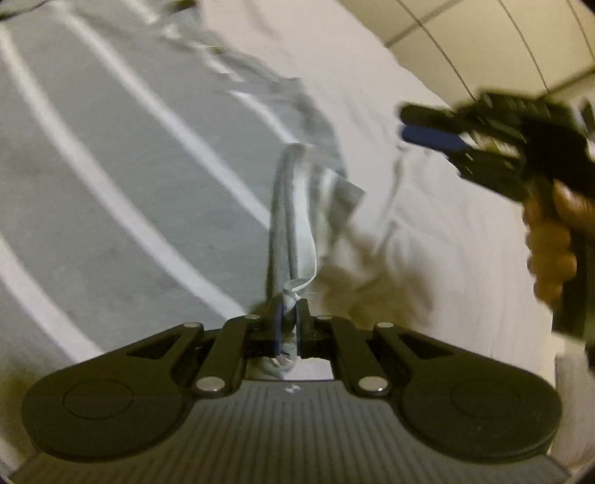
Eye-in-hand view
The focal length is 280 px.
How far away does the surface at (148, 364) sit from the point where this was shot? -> 63 millimeters
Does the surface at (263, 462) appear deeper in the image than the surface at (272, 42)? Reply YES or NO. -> NO
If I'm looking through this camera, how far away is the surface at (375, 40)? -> 710 millimeters
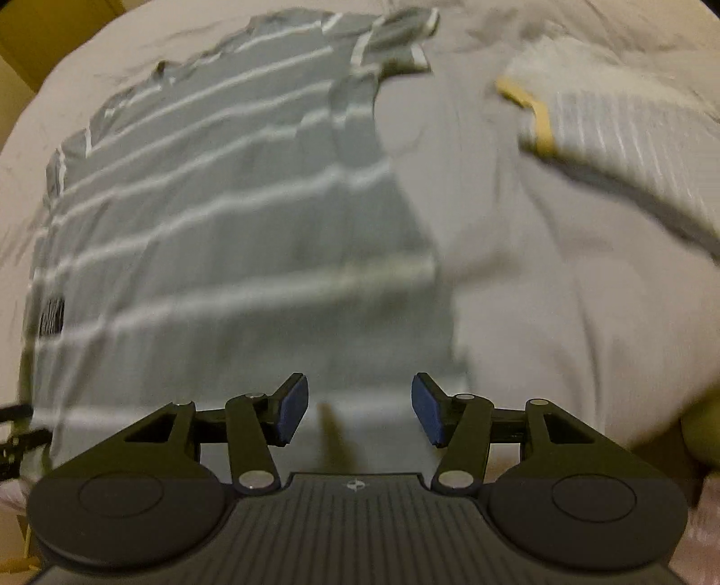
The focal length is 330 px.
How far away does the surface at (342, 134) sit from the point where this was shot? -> 252 millimeters
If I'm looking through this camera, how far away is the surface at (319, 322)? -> 211 millimeters
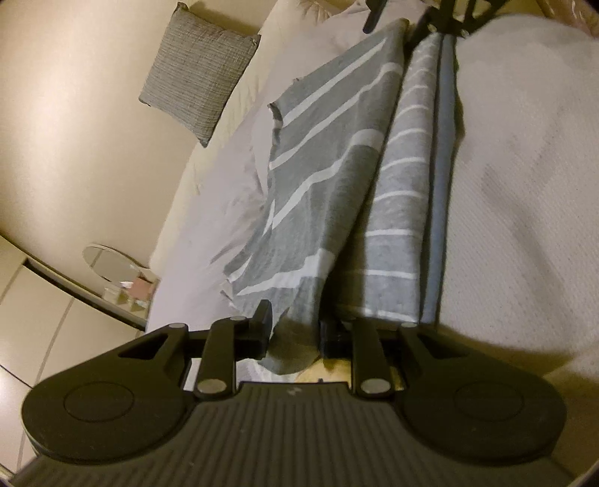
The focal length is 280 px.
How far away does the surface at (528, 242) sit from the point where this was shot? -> 75 millimeters
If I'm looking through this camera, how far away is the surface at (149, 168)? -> 1122 millimeters
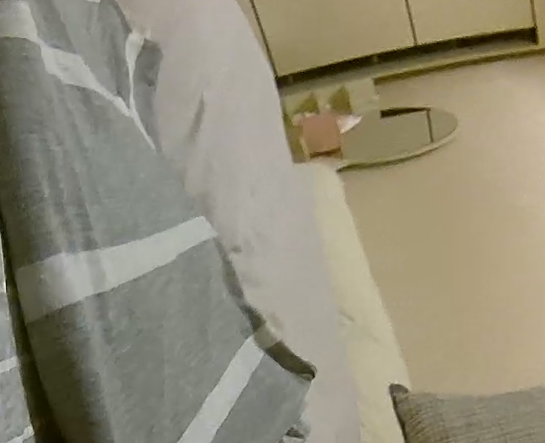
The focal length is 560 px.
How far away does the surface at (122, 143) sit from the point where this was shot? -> 237 millimeters
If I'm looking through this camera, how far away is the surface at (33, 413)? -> 129 millimeters
